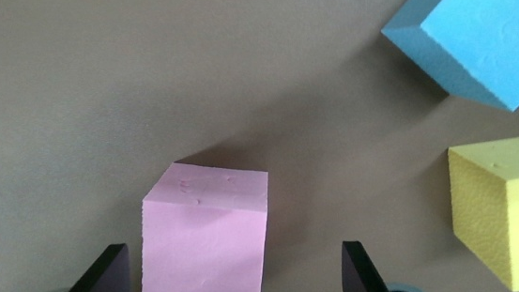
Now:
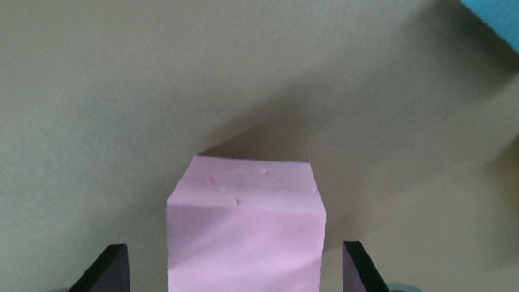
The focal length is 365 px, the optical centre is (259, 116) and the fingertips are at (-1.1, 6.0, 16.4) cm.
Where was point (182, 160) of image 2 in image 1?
[162, 166]
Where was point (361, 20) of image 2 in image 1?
[311, 55]
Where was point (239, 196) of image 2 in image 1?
[201, 197]
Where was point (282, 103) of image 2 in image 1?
[246, 121]
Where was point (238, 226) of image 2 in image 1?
[197, 221]
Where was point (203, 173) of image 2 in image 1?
[176, 177]
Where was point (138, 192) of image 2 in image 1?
[124, 192]
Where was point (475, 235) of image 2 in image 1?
[407, 236]
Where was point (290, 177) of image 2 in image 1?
[247, 183]
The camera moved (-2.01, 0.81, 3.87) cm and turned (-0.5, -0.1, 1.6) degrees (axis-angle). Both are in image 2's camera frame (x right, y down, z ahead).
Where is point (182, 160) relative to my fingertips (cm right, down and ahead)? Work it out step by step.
In image 1: (162, 166)
Lens distortion: small
Without the rotation = (162, 166) rotated by (0.5, 0.1, -1.6) degrees = (164, 165)
Parallax in x = 164 - 182 = -18 px
Pixels from centre = 164 - 259 = -95 px
Depth = (focal length * move right - pixels from centre * move ahead) / parallax = (365 * (-2.01) - (-95) * 3.87) / (-18) = (-733.65 - (-367.65)) / (-18) = -366 / (-18) = 20.3 cm
Right of the camera = (x - centre x) * depth / focal length = (182 - 259) * 20.3 / 365 = -4.3 cm
Down from the camera = (y - centre y) * depth / focal length = (160 - 116) * 20.3 / 365 = 2.4 cm
From the fingertips = (right, down, depth) - fingertips = (-4.3, 2.4, 20.3) - (-1.1, 6.0, 16.4) = (-3.2, -3.6, 3.9) cm
Between the fingers? no
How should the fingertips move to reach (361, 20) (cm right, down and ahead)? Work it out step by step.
In image 1: (311, 55)
Lens distortion: small
Without the rotation = (311, 55) rotated by (0.5, 0.1, -1.6) degrees = (310, 50)
Parallax in x = 310 - 361 = -51 px
Pixels from centre = 310 - 259 = 51 px
Depth = (focal length * move right - pixels from centre * move ahead) / parallax = (365 * (-2.01) - 51 * 3.87) / (-51) = (-733.65 - 197.37) / (-51) = -931.02 / (-51) = 18.3 cm
Right of the camera = (x - centre x) * depth / focal length = (361 - 259) * 18.3 / 365 = 5.1 cm
Down from the camera = (y - centre y) * depth / focal length = (20 - 116) * 18.3 / 365 = -4.8 cm
From the fingertips = (right, down, depth) - fingertips = (5.1, -4.8, 18.3) - (-1.1, 6.0, 16.4) = (6.2, -10.8, 1.9) cm
Between the fingers? no
